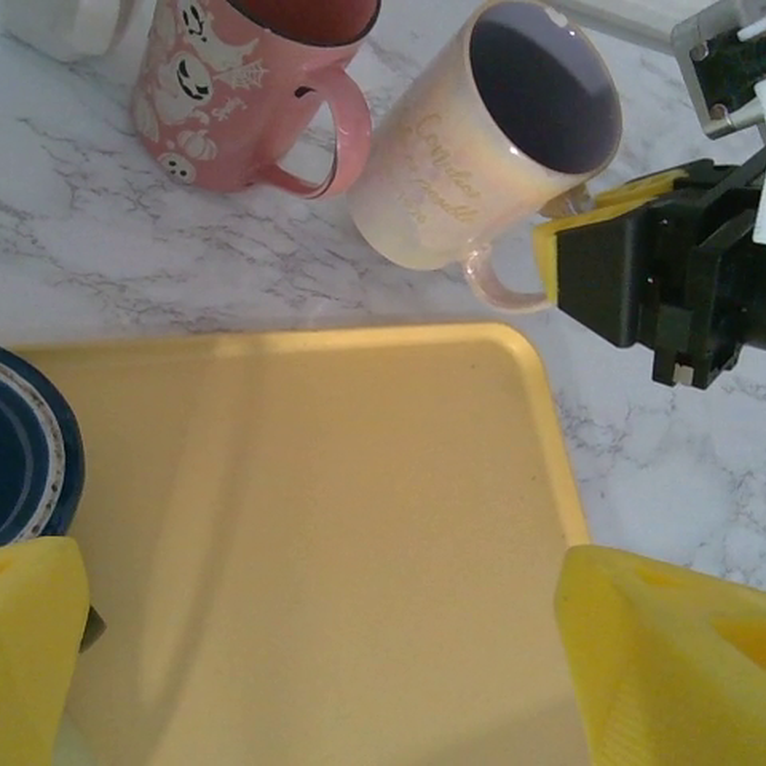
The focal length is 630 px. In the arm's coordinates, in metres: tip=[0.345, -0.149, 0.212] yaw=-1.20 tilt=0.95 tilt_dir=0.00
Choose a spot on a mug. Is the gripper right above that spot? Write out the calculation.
Mug: at (498, 136)
Where the gripper would land: (115, 589)
Error right in the image ≈ 0.108 m
Error up in the image ≈ 0.173 m
Image right, in the arm's axes = (cos(yaw), sin(yaw)) = (cos(-1.20), sin(-1.20)) = (0.362, -0.932)
Image up, in the arm's axes = (-sin(yaw), cos(yaw)) = (0.932, 0.362)
Move = error right · image right + error up · image up = 0.108 · (0.362, -0.932) + 0.173 · (0.932, 0.362) = (0.200, -0.038) m
New position = tip + move = (0.345, -0.149) + (0.200, -0.038) = (0.545, -0.187) m
Distance to move = √(0.200² + (-0.038)²) = 0.204 m
Lined up (within 0.02 m)? 0.204 ≥ 0.02, so no
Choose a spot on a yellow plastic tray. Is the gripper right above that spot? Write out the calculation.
Yellow plastic tray: at (327, 519)
Where the gripper would land: (115, 589)
Error right in the image ≈ 0.100 m
Error up in the image ≈ 0.036 m
Image right, in the arm's axes = (cos(yaw), sin(yaw)) = (cos(-1.20), sin(-1.20)) = (0.362, -0.932)
Image up, in the arm's axes = (-sin(yaw), cos(yaw)) = (0.932, 0.362)
Move = error right · image right + error up · image up = 0.100 · (0.362, -0.932) + 0.036 · (0.932, 0.362) = (0.070, -0.080) m
New position = tip + move = (0.345, -0.149) + (0.070, -0.080) = (0.415, -0.229) m
Distance to move = √(0.070² + (-0.080)²) = 0.106 m
Lined up (within 0.02 m)? 0.106 ≥ 0.02, so no
